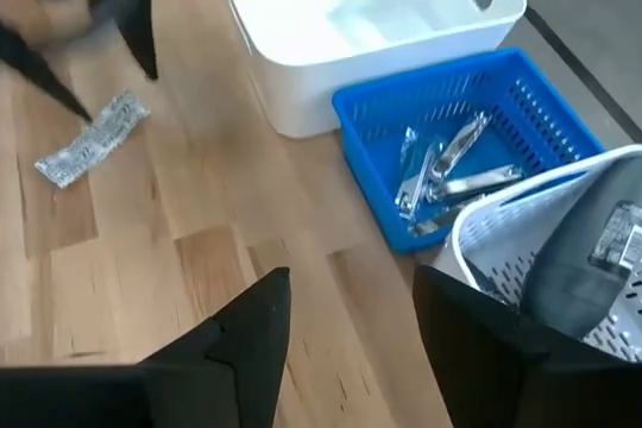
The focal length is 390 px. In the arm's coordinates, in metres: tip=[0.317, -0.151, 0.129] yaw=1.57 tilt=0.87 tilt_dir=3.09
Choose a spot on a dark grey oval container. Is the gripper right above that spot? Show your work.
Dark grey oval container: pixel (599, 239)
Spot straight below the gripper: (325, 356)
Gap right in the picture ~ 0.141 m
Gap up in the picture ~ 0.050 m
Picture right, in the arm's axes = (cos(yaw), sin(yaw)) = (cos(1.57), sin(1.57)) = (0.001, 1.000)
Picture up, in the arm's axes = (-sin(yaw), cos(yaw)) = (-1.000, 0.001)
Move = gap right * picture right + gap up * picture up = 0.141 * (0.001, 1.000) + 0.050 * (-1.000, 0.001) = (-0.050, 0.141) m
Goal = tip + move = (0.317, -0.151) + (-0.050, 0.141) = (0.267, -0.010) m
Length of the move = sqrt((-0.050)**2 + 0.141**2) = 0.150 m
Lined up (within 0.02 m)? 0.150 >= 0.02, so no
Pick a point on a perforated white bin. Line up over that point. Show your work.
Perforated white bin: pixel (492, 226)
Spot straight below the gripper: (325, 356)
Gap right in the picture ~ 0.092 m
Gap up in the picture ~ 0.063 m
Picture right, in the arm's axes = (cos(yaw), sin(yaw)) = (cos(1.57), sin(1.57)) = (0.001, 1.000)
Picture up, in the arm's axes = (-sin(yaw), cos(yaw)) = (-1.000, 0.001)
Move = gap right * picture right + gap up * picture up = 0.092 * (0.001, 1.000) + 0.063 * (-1.000, 0.001) = (-0.063, 0.092) m
Goal = tip + move = (0.317, -0.151) + (-0.063, 0.092) = (0.254, -0.059) m
Length of the move = sqrt((-0.063)**2 + 0.092**2) = 0.112 m
Lined up to begin with (within 0.02 m)? 0.112 >= 0.02, so no
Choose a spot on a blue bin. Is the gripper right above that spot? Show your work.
Blue bin: pixel (376, 108)
Spot straight below the gripper: (325, 356)
Gap right in the picture ~ 0.032 m
Gap up in the picture ~ 0.157 m
Picture right, in the arm's axes = (cos(yaw), sin(yaw)) = (cos(1.57), sin(1.57)) = (0.001, 1.000)
Picture up, in the arm's axes = (-sin(yaw), cos(yaw)) = (-1.000, 0.001)
Move = gap right * picture right + gap up * picture up = 0.032 * (0.001, 1.000) + 0.157 * (-1.000, 0.001) = (-0.157, 0.032) m
Goal = tip + move = (0.317, -0.151) + (-0.157, 0.032) = (0.160, -0.119) m
Length of the move = sqrt((-0.157)**2 + 0.032**2) = 0.160 m
Lined up (within 0.02 m)? 0.160 >= 0.02, so no
